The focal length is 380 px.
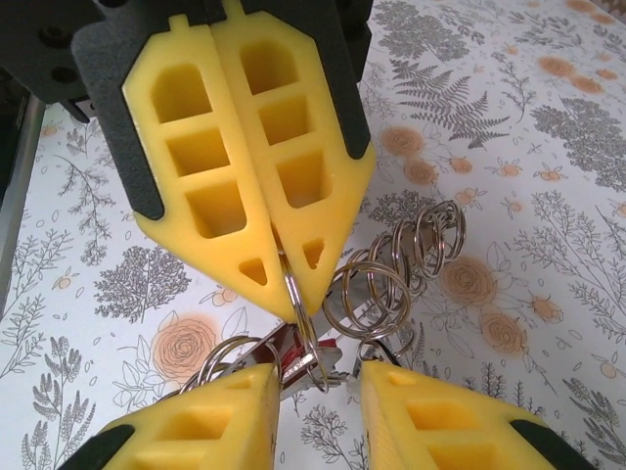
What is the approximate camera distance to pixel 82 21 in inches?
3.38

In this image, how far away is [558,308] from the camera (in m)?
0.260

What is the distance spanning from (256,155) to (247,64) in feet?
0.064

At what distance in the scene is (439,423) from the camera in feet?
0.236

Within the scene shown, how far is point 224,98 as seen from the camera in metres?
0.075

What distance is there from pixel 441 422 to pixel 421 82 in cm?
40.2

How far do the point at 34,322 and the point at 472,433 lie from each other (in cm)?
27.7

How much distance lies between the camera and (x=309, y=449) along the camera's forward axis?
8.15 inches

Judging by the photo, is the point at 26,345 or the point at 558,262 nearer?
the point at 26,345

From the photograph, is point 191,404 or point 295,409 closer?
point 191,404

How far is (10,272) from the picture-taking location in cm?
26.4

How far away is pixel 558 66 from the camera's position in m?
0.438

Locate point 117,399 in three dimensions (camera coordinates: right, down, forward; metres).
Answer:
(-0.114, 0.095, 0.218)

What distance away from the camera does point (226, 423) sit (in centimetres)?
7.0

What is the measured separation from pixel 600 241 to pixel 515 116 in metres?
0.153

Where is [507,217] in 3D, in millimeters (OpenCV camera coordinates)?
(153, -14, 305)

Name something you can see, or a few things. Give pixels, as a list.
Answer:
- red key [326, 344]

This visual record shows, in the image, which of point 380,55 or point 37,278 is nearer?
point 37,278
